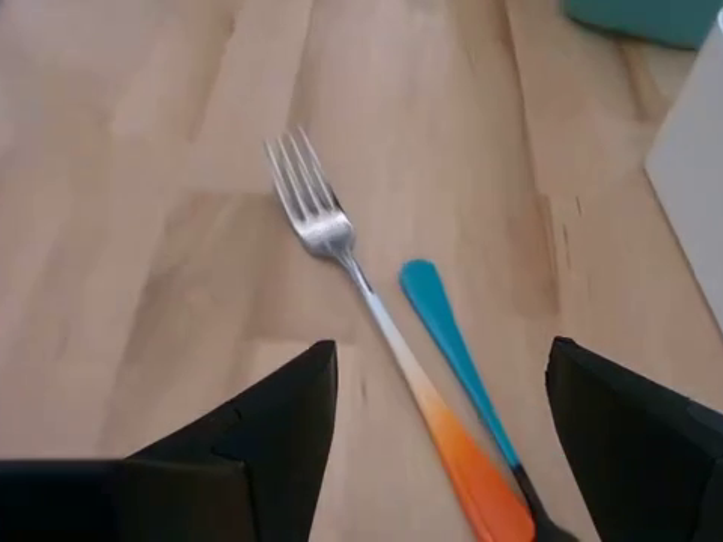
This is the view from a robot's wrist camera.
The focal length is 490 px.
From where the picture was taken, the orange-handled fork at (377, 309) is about 0.209 m away.
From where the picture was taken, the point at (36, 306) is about 0.213 m away.
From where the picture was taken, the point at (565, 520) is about 0.171 m away.
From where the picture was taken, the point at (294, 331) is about 0.209 m away.
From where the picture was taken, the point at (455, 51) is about 0.315 m away.
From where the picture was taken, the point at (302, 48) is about 0.310 m away.
